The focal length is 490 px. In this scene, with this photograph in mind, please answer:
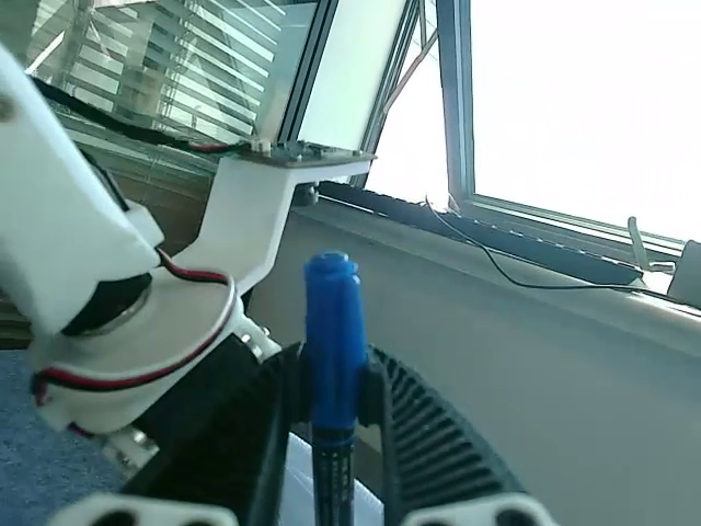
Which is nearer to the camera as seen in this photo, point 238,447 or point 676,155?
point 238,447

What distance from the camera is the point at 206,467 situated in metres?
0.084

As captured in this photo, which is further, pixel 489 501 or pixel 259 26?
pixel 259 26

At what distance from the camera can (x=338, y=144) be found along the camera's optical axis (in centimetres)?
80.4

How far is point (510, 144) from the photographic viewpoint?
91.6cm

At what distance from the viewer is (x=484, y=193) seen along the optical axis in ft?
3.311

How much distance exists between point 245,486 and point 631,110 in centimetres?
81.6

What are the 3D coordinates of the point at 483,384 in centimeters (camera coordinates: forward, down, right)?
(49.7, 12.1, 12.0)

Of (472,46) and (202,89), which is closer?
(202,89)

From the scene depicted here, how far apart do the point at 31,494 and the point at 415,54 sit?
2.666ft

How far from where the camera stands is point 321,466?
0.125 meters

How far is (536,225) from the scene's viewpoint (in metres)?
0.908

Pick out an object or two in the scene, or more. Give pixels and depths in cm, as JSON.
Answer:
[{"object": "pen", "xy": [331, 341], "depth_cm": 11.7}]

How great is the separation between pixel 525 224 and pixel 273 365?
0.875 m

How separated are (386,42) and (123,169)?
0.460m

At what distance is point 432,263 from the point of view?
1.806 feet

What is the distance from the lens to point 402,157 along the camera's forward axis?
0.918 metres

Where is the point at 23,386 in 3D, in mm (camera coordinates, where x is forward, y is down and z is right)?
(485, 120, -334)
